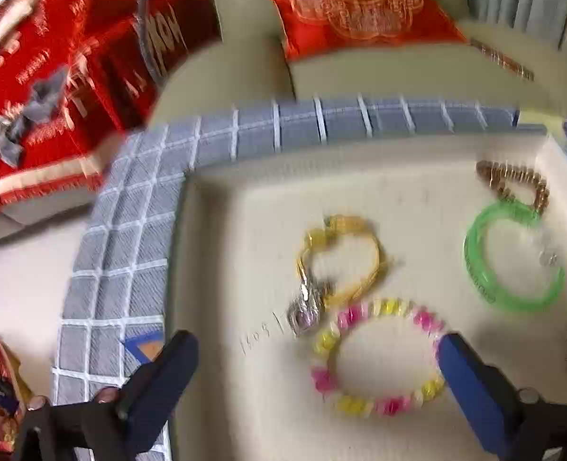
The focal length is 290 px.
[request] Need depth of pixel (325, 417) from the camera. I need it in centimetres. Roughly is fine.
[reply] It's 12 cm away.
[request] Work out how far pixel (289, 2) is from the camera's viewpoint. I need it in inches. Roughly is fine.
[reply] I'd estimate 20 in.
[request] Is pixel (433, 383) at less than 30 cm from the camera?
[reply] Yes
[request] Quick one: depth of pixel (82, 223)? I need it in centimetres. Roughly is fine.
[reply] It's roughly 104 cm from the lens.
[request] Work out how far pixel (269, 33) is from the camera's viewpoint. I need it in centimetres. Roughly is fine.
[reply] Pixel (269, 33) sits about 67 cm away.
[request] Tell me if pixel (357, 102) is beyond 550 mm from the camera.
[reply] No
